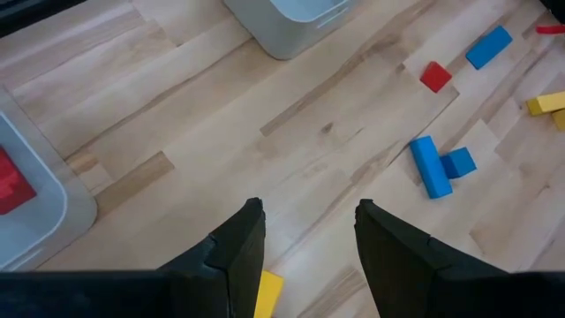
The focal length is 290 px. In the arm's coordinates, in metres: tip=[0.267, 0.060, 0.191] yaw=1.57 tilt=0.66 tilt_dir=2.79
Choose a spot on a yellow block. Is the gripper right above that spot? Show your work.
Yellow block: pixel (271, 283)
Where the gripper would land: (247, 228)
Offset right in the picture ~ 0.022 m
Offset up in the picture ~ -0.052 m
Picture right, in the arm's axes = (cos(yaw), sin(yaw)) = (cos(1.57), sin(1.57)) = (0.001, 1.000)
Picture up, in the arm's axes = (-sin(yaw), cos(yaw)) = (-1.000, 0.001)
Move = offset right * picture right + offset up * picture up = 0.022 * (0.001, 1.000) + (-0.052) * (-1.000, 0.001) = (0.052, 0.022) m
Goal = tip + move = (0.267, 0.060) + (0.052, 0.022) = (0.319, 0.082) m
Distance to move = sqrt(0.052**2 + 0.022**2) = 0.056 m
Lined up (within 0.02 m)? 0.056 >= 0.02, so no
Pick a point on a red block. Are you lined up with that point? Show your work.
Red block: pixel (436, 76)
Where the gripper would land: (247, 228)
Offset right in the picture ~ 0.253 m
Offset up in the picture ~ 0.205 m
Picture right, in the arm's axes = (cos(yaw), sin(yaw)) = (cos(1.57), sin(1.57)) = (0.001, 1.000)
Picture up, in the arm's axes = (-sin(yaw), cos(yaw)) = (-1.000, 0.001)
Move = offset right * picture right + offset up * picture up = 0.253 * (0.001, 1.000) + 0.205 * (-1.000, 0.001) = (-0.205, 0.253) m
Goal = tip + move = (0.267, 0.060) + (-0.205, 0.253) = (0.062, 0.313) m
Distance to move = sqrt((-0.205)**2 + 0.253**2) = 0.326 m
Lined up (within 0.02 m)? 0.326 >= 0.02, so no
